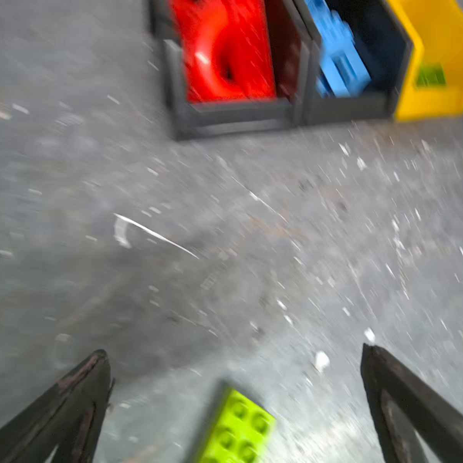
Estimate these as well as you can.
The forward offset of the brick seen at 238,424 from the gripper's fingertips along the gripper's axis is 3.0 centimeters.
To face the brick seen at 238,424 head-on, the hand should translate 0.0 centimeters right and 9.3 centimeters down.
